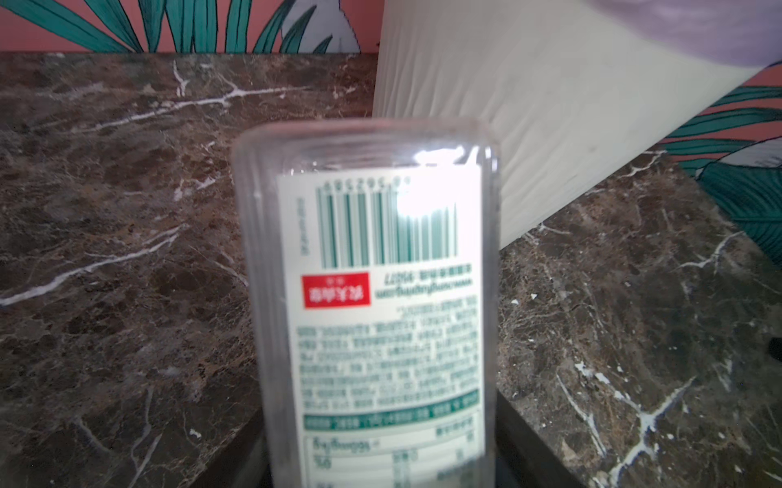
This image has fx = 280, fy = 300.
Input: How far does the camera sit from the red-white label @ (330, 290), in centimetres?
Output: 5.1 centimetres
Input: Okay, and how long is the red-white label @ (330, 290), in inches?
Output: 0.5 inches
